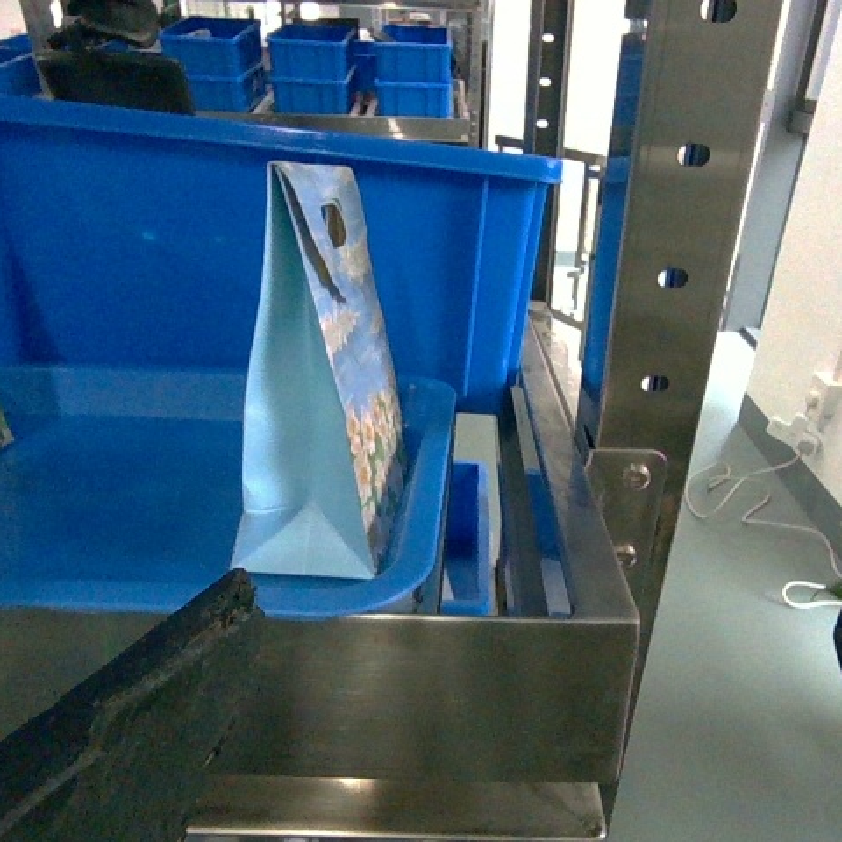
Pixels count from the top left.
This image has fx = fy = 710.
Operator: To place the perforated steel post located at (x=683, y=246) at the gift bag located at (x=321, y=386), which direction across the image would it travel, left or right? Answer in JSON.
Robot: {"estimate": "left"}
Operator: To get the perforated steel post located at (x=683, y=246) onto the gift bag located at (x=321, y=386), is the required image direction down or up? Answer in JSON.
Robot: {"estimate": "down"}
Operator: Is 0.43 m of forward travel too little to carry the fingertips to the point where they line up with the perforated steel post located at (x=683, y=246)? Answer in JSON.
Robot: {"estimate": false}
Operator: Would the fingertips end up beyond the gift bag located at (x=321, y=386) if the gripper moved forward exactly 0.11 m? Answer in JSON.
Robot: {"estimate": false}
